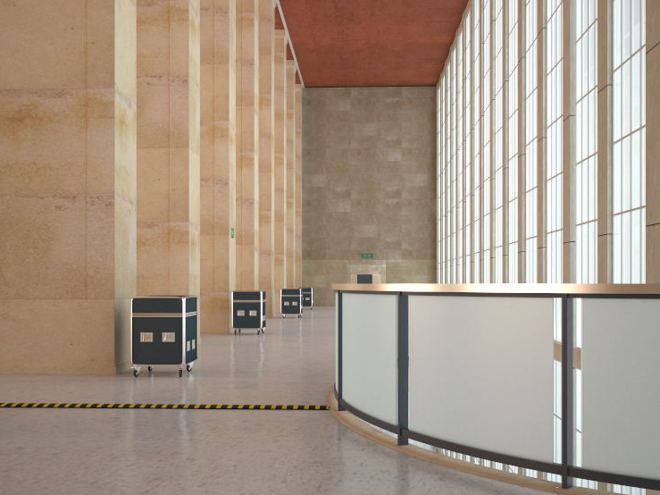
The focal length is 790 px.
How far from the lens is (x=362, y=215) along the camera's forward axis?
62711mm

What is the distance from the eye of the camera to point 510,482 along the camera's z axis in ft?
22.8

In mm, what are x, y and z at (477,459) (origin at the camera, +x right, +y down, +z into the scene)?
(7558, 10877, 40120)

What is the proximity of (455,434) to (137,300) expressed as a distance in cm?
878

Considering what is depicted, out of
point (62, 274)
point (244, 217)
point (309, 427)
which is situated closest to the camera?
point (309, 427)

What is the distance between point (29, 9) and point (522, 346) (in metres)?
12.9

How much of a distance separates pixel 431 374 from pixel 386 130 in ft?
184

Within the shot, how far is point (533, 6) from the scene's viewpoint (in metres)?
27.7

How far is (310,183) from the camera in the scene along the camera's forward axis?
63.0 m

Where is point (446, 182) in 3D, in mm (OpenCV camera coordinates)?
(8046, -4468, 55112)

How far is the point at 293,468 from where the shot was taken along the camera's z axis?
7475mm

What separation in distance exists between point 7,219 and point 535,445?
1213cm

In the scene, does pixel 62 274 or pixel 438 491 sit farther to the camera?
pixel 62 274

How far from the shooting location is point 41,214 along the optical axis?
15.6 metres

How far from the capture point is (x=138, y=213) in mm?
22170

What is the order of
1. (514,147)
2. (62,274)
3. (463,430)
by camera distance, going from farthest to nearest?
(514,147) > (62,274) > (463,430)

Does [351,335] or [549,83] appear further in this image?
[549,83]

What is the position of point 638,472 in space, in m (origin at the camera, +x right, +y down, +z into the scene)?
(2.49, 1.81, 6.32)

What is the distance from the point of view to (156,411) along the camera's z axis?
1086 cm

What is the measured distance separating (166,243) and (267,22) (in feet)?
77.0

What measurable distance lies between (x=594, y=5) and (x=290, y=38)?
3252cm

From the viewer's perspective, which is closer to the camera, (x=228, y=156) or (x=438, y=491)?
(x=438, y=491)

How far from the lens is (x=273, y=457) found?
26.0ft
